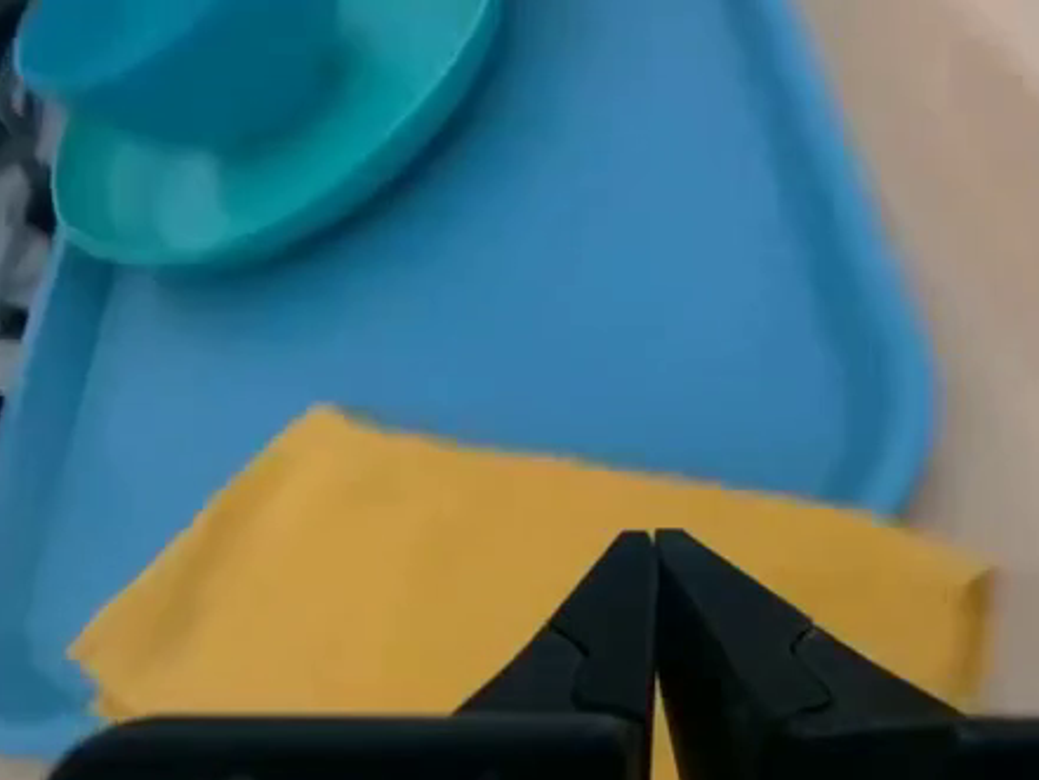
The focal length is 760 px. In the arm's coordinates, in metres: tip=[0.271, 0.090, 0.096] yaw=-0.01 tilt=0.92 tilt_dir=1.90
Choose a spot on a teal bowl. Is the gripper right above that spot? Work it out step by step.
Teal bowl: pixel (203, 69)
Where the gripper would land: (776, 678)
Offset right in the picture ≈ -0.177 m
Offset up in the picture ≈ 0.223 m
Picture right, in the arm's axes = (cos(yaw), sin(yaw)) = (cos(-0.01), sin(-0.01)) = (1.000, -0.010)
Picture up, in the arm's axes = (-sin(yaw), cos(yaw)) = (0.010, 1.000)
Move = offset right × picture right + offset up × picture up = -0.177 × (1.000, -0.010) + 0.223 × (0.010, 1.000) = (-0.175, 0.225) m
New position = tip + move = (0.271, 0.090) + (-0.175, 0.225) = (0.096, 0.315) m
Distance to move = √((-0.175)² + 0.225²) = 0.285 m
Lined up (within 0.02 m)? 0.285 ≥ 0.02, so no
